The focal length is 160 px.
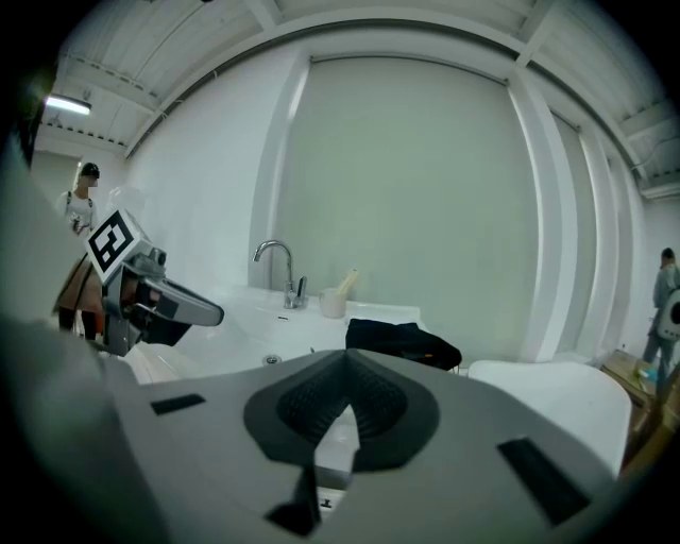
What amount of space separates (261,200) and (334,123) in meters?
0.594

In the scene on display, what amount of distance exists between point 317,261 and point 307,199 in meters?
0.330

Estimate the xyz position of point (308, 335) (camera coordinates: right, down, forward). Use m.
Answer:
(-0.123, 0.234, 0.544)

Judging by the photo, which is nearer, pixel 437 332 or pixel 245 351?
pixel 245 351

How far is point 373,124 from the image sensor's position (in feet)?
2.224

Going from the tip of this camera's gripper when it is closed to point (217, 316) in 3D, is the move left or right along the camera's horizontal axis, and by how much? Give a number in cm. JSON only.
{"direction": "left", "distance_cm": 13.9}

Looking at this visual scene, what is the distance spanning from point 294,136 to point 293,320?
1003 millimetres

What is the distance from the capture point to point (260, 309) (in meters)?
0.570

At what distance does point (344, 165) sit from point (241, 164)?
53.3 cm

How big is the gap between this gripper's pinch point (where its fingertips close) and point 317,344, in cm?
48.7

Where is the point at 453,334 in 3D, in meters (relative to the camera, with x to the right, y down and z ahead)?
(0.556, 0.324, 0.685)

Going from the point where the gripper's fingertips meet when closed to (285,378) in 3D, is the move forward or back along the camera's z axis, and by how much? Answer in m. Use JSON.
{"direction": "back", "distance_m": 0.043}

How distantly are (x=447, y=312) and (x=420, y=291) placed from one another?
0.183 metres

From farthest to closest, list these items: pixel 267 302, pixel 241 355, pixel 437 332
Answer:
1. pixel 437 332
2. pixel 267 302
3. pixel 241 355

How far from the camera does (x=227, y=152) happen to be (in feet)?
2.184

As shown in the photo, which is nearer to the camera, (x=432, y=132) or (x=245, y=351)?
(x=245, y=351)

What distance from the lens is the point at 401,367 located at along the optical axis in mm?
74

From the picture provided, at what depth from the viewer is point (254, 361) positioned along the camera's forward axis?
45.5cm

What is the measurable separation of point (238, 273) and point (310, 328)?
1.501 ft

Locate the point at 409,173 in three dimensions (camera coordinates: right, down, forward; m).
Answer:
(0.319, -0.463, 0.670)

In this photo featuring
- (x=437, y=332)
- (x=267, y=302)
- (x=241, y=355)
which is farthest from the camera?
(x=437, y=332)

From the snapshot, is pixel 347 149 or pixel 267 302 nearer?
pixel 267 302

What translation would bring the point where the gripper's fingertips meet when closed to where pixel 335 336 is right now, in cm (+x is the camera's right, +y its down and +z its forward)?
(-2.0, 17.8, 42.7)

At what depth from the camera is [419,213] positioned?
2.229ft

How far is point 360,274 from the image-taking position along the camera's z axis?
0.755 meters

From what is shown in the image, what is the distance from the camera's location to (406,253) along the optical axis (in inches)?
27.81

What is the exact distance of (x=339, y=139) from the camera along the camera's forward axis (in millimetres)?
720
